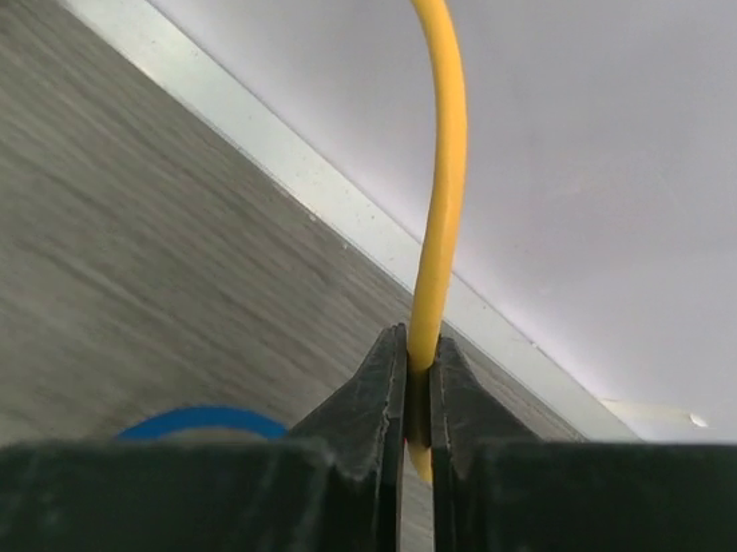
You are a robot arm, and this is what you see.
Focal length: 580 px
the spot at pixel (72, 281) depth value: 169 mm
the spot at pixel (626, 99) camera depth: 140 mm
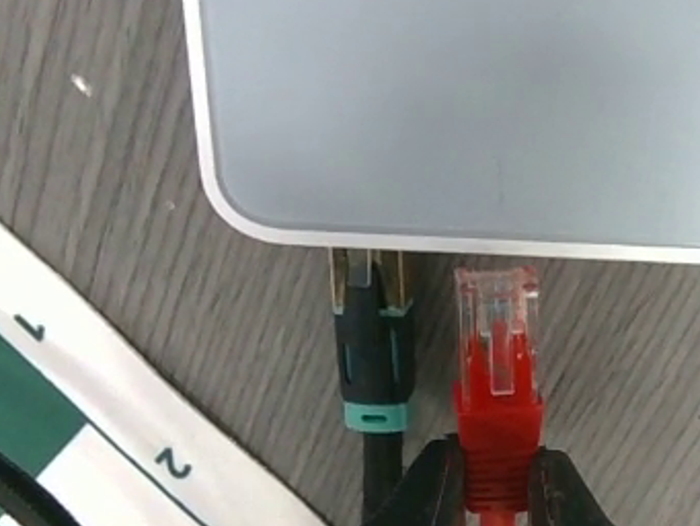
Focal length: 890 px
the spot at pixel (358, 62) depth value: 126 mm
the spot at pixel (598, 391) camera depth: 152 mm
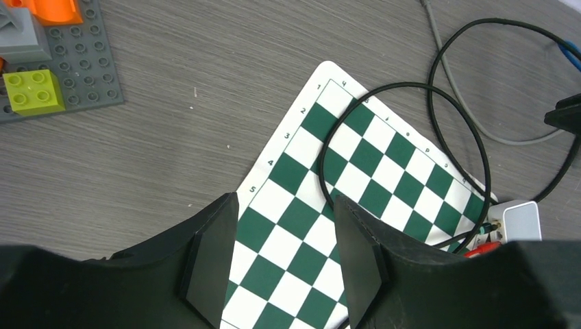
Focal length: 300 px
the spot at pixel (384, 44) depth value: 397 mm
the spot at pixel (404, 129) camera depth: 393 mm
